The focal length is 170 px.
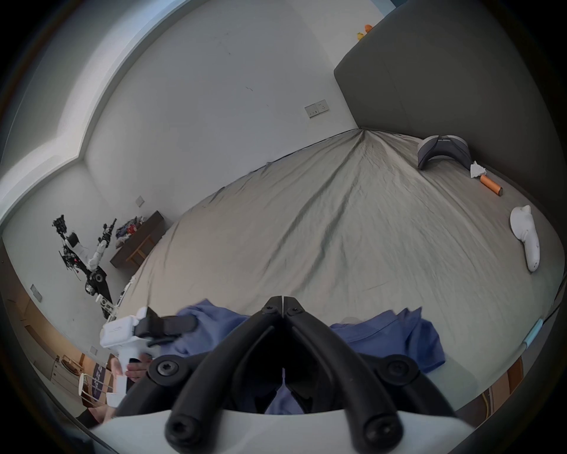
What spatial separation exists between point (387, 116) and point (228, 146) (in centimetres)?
119.4

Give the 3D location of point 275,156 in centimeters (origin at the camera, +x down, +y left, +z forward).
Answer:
(-59.3, 7.0, 131.9)

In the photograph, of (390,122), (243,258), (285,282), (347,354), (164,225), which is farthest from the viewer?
(164,225)

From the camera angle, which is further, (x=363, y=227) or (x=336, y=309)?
(x=363, y=227)

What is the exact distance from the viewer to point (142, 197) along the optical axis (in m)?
1.55

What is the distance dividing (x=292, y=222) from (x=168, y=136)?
155.8 cm

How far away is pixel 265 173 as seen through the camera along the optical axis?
109.4 centimetres

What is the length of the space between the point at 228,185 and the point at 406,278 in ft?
4.94

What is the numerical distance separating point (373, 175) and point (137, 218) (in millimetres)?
2326

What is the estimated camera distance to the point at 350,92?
0.82 metres

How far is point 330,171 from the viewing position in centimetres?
60.5

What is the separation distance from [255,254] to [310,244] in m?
0.15

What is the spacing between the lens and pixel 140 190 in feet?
4.88

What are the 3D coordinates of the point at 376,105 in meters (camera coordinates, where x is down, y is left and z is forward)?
(-0.630, -0.482, 0.625)

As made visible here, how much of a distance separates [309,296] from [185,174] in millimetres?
1645

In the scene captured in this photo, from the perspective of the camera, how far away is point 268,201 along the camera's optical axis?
67.1cm

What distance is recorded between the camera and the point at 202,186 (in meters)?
1.49

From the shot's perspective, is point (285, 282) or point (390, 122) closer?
point (285, 282)

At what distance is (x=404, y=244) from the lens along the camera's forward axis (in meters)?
0.23

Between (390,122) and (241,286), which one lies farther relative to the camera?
(390,122)

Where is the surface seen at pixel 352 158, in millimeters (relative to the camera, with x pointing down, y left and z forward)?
(-281, -280, 612)

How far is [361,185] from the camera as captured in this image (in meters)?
0.43

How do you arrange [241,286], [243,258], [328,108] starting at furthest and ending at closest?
[328,108] > [243,258] > [241,286]
